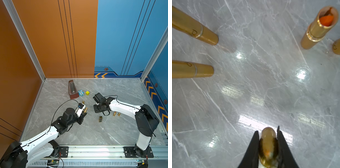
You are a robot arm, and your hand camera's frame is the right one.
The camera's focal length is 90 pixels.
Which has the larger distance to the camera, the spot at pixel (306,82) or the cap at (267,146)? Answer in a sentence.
The spot at pixel (306,82) is further.
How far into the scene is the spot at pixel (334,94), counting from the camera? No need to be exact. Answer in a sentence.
The camera is 12 cm from the spot at pixel (334,94).
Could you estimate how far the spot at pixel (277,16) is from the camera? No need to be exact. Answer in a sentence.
I'd estimate 13 cm.
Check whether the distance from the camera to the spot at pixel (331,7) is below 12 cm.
Yes
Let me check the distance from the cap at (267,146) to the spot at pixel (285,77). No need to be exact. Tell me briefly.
Somewhere around 9 cm.
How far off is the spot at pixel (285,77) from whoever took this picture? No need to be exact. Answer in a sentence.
The camera is 13 cm from the spot at pixel (285,77).
